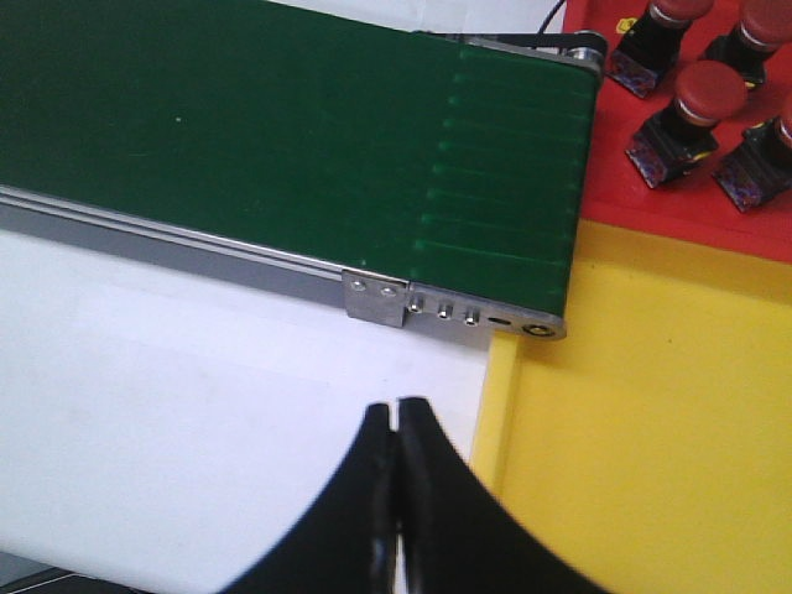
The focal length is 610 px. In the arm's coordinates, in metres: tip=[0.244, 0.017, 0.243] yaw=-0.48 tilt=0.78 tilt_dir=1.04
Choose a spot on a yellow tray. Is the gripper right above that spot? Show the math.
Yellow tray: pixel (634, 438)
Spot straight below the gripper: (388, 519)
Offset right in the image ~ 0.137 m
Offset up in the image ~ 0.038 m
Image right, in the arm's axes = (cos(yaw), sin(yaw)) = (cos(-0.48), sin(-0.48)) = (0.887, -0.462)
Image up, in the arm's axes = (-sin(yaw), cos(yaw)) = (0.462, 0.887)
Move = offset right * image right + offset up * image up = 0.137 * (0.887, -0.462) + 0.038 * (0.462, 0.887) = (0.139, -0.030) m
Goal = tip + move = (0.244, 0.017) + (0.139, -0.030) = (0.383, -0.013) m
Length of the move = sqrt(0.139**2 + (-0.030)**2) = 0.142 m
Lined up (within 0.02 m)? 0.142 >= 0.02, so no
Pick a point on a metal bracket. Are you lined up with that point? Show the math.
Metal bracket: pixel (375, 297)
Spot straight below the gripper: (388, 519)
Offset right in the image ~ -0.005 m
Offset up in the image ~ 0.103 m
Image right, in the arm's axes = (cos(yaw), sin(yaw)) = (cos(-0.48), sin(-0.48)) = (0.887, -0.462)
Image up, in the arm's axes = (-sin(yaw), cos(yaw)) = (0.462, 0.887)
Move = offset right * image right + offset up * image up = -0.005 * (0.887, -0.462) + 0.103 * (0.462, 0.887) = (0.043, 0.094) m
Goal = tip + move = (0.244, 0.017) + (0.043, 0.094) = (0.287, 0.111) m
Length of the move = sqrt(0.043**2 + 0.094**2) = 0.103 m
Lined up (within 0.02 m)? 0.103 >= 0.02, so no
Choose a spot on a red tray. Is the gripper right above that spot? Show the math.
Red tray: pixel (688, 209)
Spot straight below the gripper: (388, 519)
Offset right in the image ~ 0.194 m
Offset up in the image ~ 0.180 m
Image right, in the arm's axes = (cos(yaw), sin(yaw)) = (cos(-0.48), sin(-0.48)) = (0.887, -0.462)
Image up, in the arm's axes = (-sin(yaw), cos(yaw)) = (0.462, 0.887)
Move = offset right * image right + offset up * image up = 0.194 * (0.887, -0.462) + 0.180 * (0.462, 0.887) = (0.255, 0.070) m
Goal = tip + move = (0.244, 0.017) + (0.255, 0.070) = (0.499, 0.087) m
Length of the move = sqrt(0.255**2 + 0.070**2) = 0.264 m
Lined up (within 0.02 m)? 0.264 >= 0.02, so no
